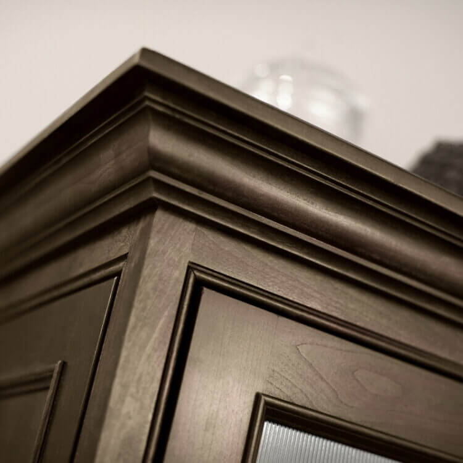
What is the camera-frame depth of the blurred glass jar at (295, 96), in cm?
110.6
